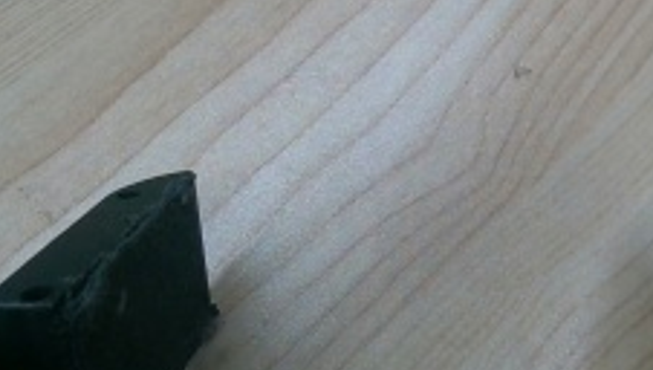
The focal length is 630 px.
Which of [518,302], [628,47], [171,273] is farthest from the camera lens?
[628,47]

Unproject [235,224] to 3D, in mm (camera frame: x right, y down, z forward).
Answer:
(-17, 8, 121)

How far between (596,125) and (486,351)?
0.05 m

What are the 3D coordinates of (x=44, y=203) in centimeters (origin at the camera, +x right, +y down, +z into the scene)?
(-5.3, 0.4, 12.7)

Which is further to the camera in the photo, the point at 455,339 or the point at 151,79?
the point at 151,79

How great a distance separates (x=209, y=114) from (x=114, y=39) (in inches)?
1.16

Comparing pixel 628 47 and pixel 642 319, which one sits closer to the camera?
pixel 642 319

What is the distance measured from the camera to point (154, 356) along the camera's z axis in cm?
8.3

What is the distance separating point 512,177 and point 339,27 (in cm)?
5.1

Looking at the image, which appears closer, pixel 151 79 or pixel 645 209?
pixel 645 209

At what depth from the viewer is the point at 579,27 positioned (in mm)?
135

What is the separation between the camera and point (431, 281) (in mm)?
112

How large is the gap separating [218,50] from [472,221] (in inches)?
2.59

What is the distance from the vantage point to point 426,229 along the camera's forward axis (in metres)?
0.12

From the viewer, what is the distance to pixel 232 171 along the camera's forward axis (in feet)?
0.41

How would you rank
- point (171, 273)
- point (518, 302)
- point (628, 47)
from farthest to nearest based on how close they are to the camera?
1. point (628, 47)
2. point (518, 302)
3. point (171, 273)

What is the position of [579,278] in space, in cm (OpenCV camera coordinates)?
(4.6, 1.7, 11.0)

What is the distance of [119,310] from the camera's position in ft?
0.25

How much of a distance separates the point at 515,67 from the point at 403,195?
0.04 metres

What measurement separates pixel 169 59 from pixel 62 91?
22mm

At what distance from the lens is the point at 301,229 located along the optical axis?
0.12 meters

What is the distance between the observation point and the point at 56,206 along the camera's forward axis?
4.97 inches

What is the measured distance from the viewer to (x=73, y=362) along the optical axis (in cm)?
6.8
